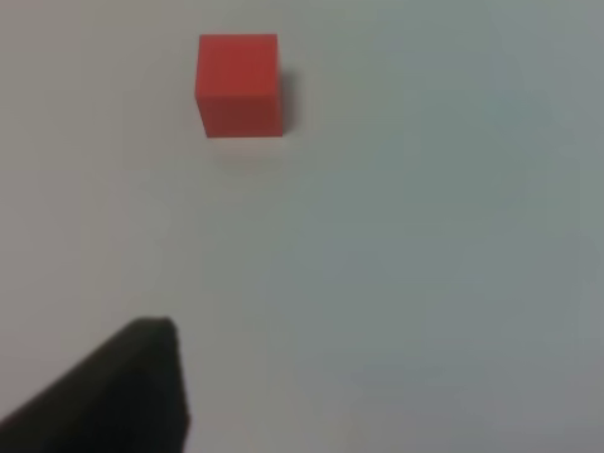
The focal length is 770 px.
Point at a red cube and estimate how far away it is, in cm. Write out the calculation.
Position in the image: (236, 68)
Opposite edges: (236, 36), (239, 137)
Span in the image = sqrt((239 - 236)**2 + (137 - 36)**2) = 101 px
Actual span ~ 5.3 cm
Depth = focal length * actual span / span in the image = 770 * 5.3 / 101 = 40.4 cm
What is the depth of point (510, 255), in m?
0.389
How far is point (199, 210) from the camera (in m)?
0.388
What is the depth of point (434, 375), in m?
0.351
